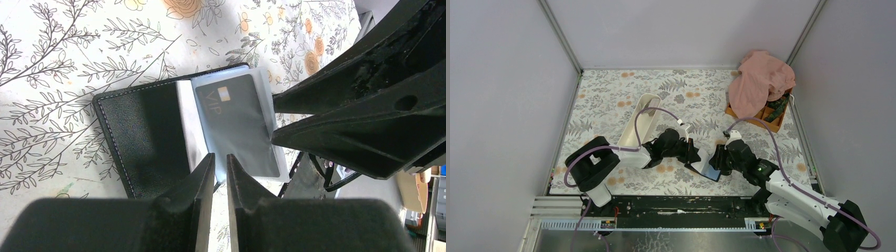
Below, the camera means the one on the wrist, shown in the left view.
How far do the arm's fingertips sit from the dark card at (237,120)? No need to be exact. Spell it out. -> thirty-nine millimetres
